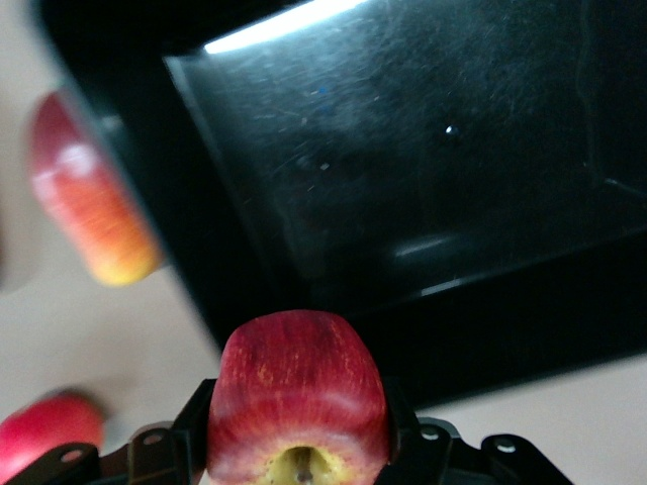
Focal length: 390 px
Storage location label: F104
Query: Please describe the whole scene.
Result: A black gripper holds a red apple at the bottom of the view, next to a shiny black tray with a scuffed surface. Two more reddish fruits rest on the pale surface to the left, one of them shading to yellow at its lower end.
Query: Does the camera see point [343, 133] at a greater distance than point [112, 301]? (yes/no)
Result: No
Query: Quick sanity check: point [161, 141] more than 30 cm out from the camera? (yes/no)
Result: No
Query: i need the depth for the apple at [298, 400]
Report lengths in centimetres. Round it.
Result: 12 cm
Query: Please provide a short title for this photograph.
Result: Gripper Holding an Apple Beside a Tray
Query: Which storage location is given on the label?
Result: F104
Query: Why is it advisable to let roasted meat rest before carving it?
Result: Resting allows the meat to retain more of its juices when it is carved.
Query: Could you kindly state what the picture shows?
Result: The picture shows a red apple held between black gripper fingers near a black tray, with other red fruit on a pale surface.
